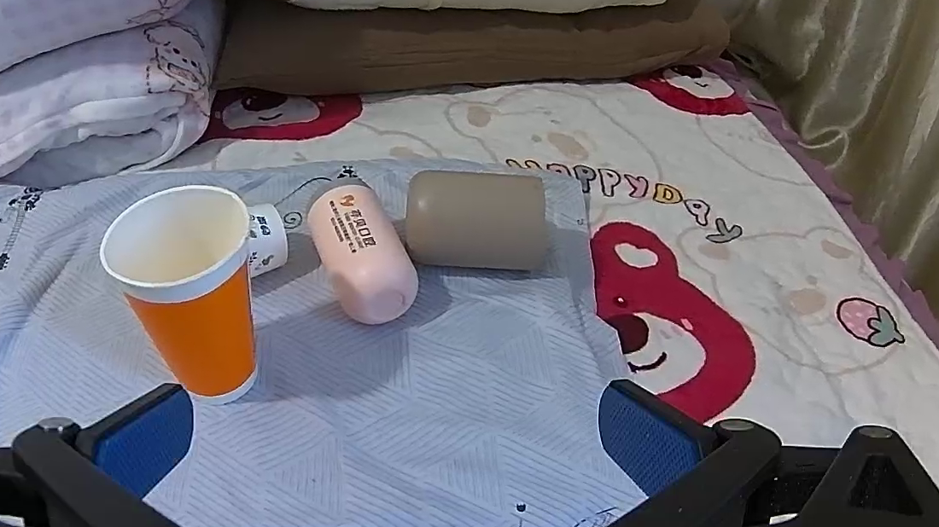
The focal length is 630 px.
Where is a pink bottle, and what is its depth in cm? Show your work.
Pixel: (363, 268)
Endpoints: (323, 271), (397, 231)
Size in pixels = sqrt((397 - 323)^2 + (271 - 231)^2) = 84 px
Real size ≈ 6.1 cm
Depth = focal length * real size / size in pixels = 630 * 6.1 / 84 = 45.8 cm
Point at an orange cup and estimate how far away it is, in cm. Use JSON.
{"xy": [196, 298], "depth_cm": 32.8}
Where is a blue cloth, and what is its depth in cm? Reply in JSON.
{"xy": [393, 421], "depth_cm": 40.4}
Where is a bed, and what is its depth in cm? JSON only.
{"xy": [777, 251], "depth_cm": 55.7}
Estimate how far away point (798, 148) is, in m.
0.673
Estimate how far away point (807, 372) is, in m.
0.448
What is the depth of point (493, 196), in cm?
46.9
